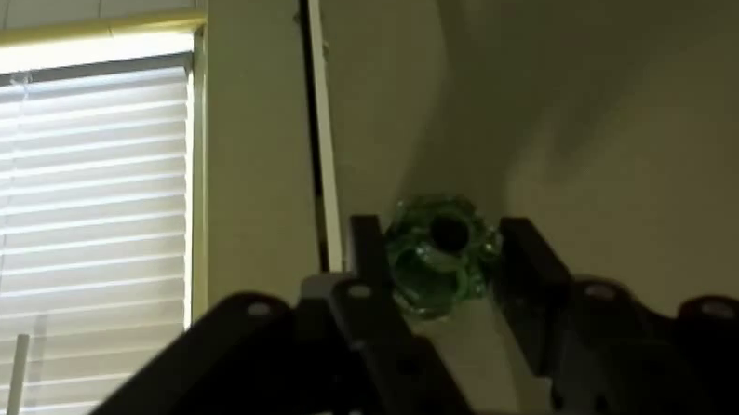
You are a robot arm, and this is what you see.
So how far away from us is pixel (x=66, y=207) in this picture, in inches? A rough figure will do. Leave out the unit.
26

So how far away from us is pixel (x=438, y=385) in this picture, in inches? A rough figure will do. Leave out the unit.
4

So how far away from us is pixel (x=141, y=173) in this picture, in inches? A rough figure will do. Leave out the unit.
26

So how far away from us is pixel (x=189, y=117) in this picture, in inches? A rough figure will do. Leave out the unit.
27

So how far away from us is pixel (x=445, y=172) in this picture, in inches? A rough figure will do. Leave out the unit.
8

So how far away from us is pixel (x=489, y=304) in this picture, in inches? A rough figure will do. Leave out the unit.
7

